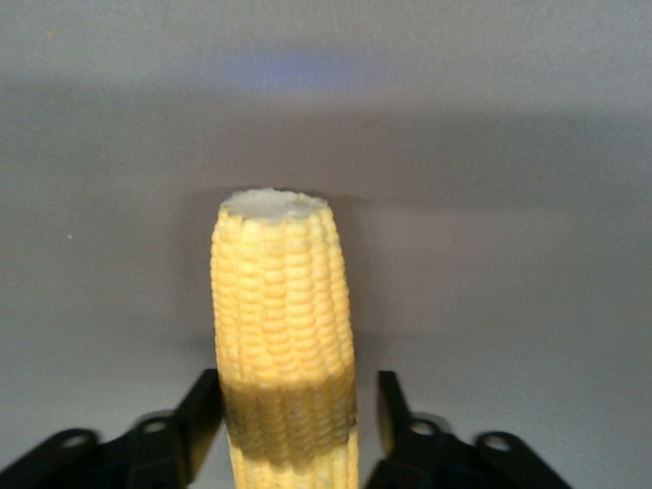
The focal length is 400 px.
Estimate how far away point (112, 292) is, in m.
0.15
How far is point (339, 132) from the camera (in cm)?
12.8
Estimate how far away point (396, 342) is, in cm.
16.1
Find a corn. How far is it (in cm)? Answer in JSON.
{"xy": [283, 338], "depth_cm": 11.3}
